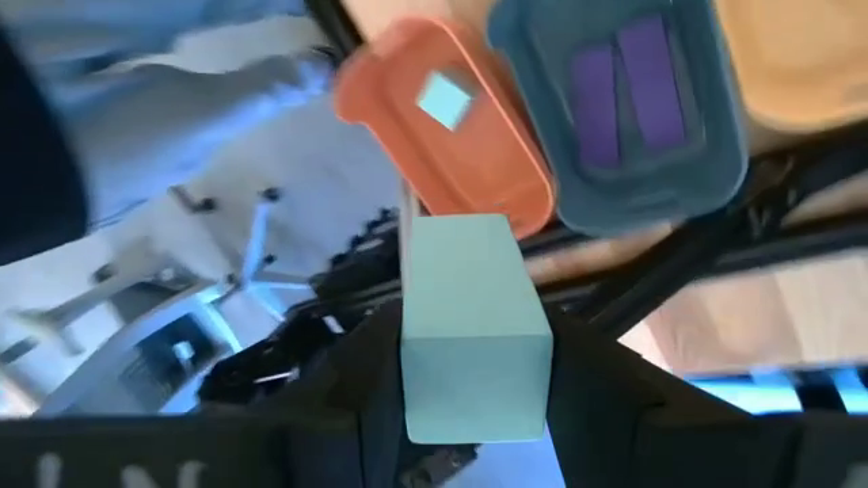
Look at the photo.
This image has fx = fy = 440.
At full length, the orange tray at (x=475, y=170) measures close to 16.8 cm.
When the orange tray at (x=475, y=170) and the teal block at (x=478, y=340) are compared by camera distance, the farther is the orange tray.
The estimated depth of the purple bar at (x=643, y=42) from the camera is 24.9 cm.
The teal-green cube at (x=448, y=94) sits 29.2 cm from the camera.
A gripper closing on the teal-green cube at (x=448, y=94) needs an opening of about 3.3 cm.
